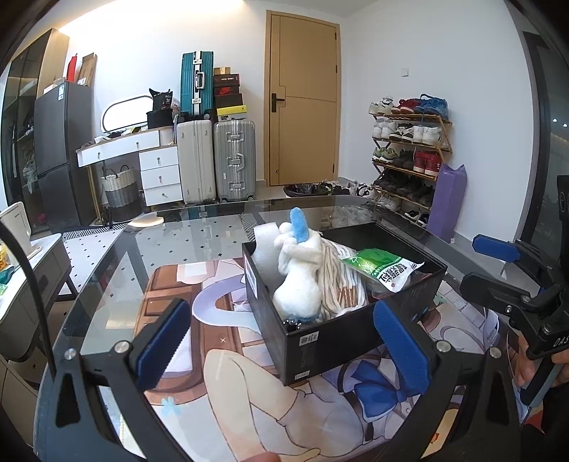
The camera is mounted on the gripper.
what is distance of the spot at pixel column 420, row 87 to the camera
around 120.2 centimetres
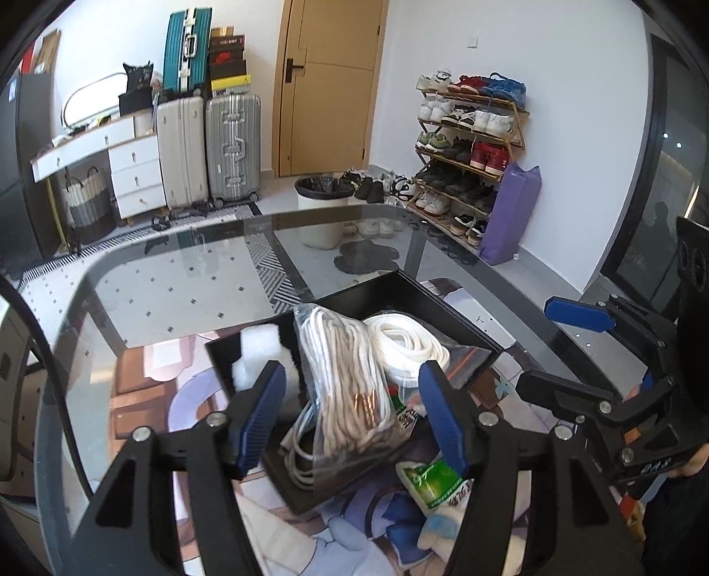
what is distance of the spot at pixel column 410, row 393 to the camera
around 17.9 centimetres
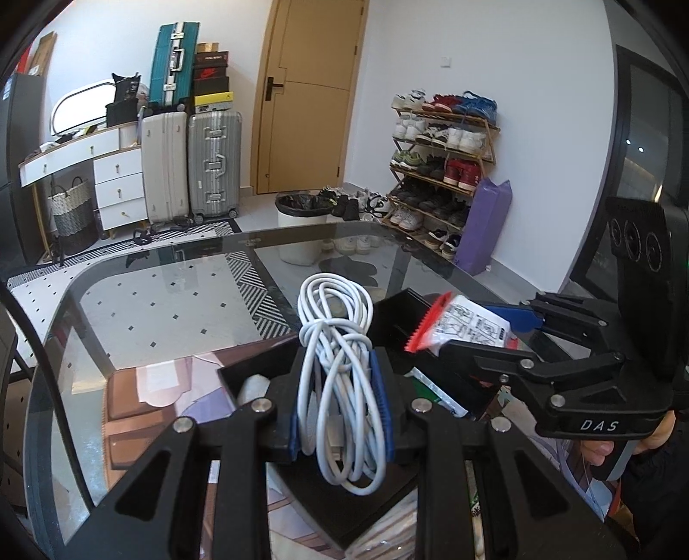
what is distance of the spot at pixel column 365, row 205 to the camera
around 200.4 centimetres
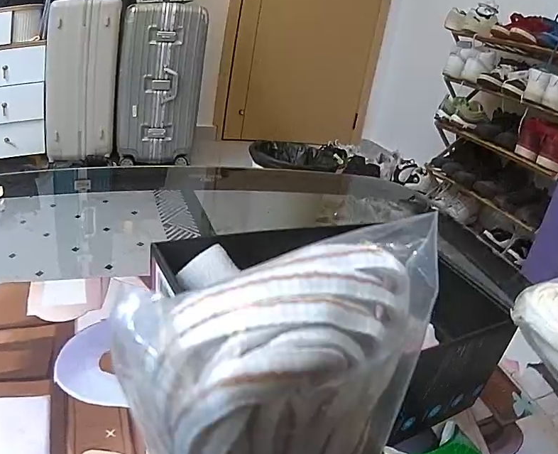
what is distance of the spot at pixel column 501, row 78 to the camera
around 144.3 centimetres
